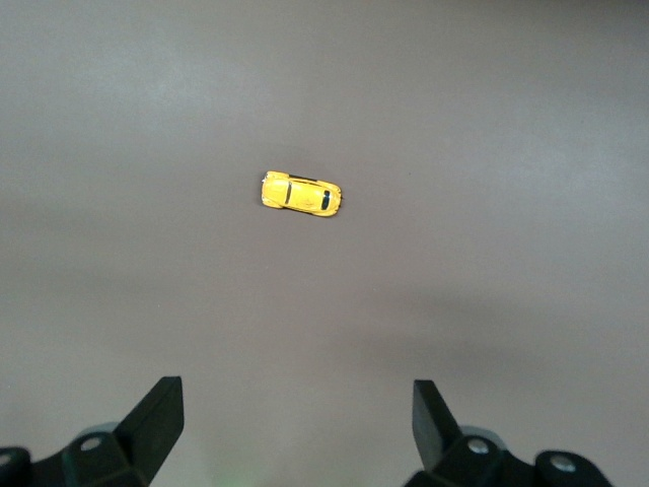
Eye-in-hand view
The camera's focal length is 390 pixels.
[request] how long is the yellow beetle car actually, not in the image
[reply] ~106 mm
[request] Hey, how wide's the yellow beetle car?
[reply] ~43 mm
[request] Estimate the distance between the camera and the yellow beetle car.
[reply] ~511 mm
